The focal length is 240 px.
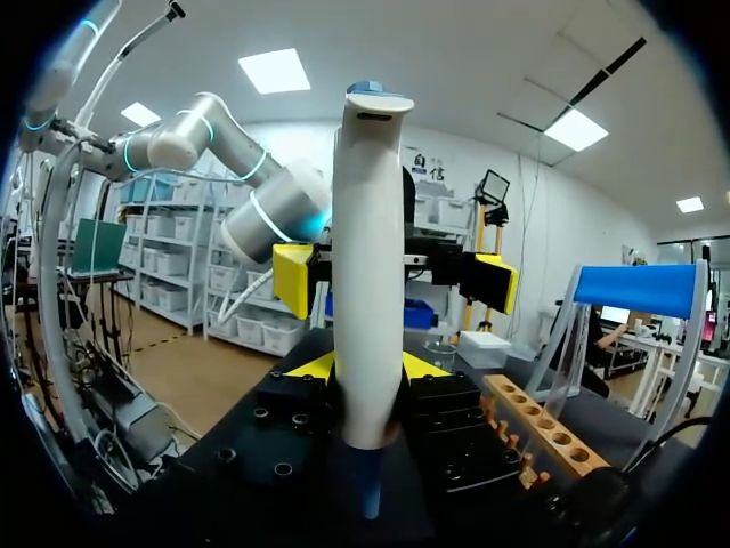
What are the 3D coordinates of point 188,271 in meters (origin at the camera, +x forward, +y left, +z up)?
(2.392, 2.263, -0.048)

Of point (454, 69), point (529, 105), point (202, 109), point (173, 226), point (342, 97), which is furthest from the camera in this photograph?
point (173, 226)

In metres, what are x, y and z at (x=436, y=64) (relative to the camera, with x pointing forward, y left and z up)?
(1.366, -0.532, 1.624)

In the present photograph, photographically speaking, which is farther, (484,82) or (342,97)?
(342,97)

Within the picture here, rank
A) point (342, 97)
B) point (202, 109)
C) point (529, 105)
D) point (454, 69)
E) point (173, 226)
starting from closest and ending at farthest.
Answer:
point (202, 109)
point (454, 69)
point (529, 105)
point (342, 97)
point (173, 226)

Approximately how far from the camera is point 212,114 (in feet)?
1.219

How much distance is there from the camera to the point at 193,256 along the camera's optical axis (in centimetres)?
193.1

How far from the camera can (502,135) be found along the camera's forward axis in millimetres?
2125

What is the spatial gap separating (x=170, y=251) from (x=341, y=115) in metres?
2.711

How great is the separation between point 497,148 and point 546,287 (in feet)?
5.837

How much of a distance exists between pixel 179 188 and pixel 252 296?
159.3cm

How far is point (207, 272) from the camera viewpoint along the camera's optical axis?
194.9 centimetres

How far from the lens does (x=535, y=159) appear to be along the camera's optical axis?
2.350 metres

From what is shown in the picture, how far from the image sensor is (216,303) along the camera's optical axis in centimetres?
216.4

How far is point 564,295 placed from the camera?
7.648ft

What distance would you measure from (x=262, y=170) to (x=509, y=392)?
69.4 cm

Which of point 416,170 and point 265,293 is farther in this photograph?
point 416,170

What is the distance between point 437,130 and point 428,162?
467 millimetres

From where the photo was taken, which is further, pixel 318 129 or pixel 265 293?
pixel 318 129

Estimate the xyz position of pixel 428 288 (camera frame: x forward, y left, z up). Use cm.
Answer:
(240.0, -59.4, -21.3)

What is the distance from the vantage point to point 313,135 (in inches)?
97.07

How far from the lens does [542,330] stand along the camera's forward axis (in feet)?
6.750

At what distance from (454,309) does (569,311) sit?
1967 millimetres
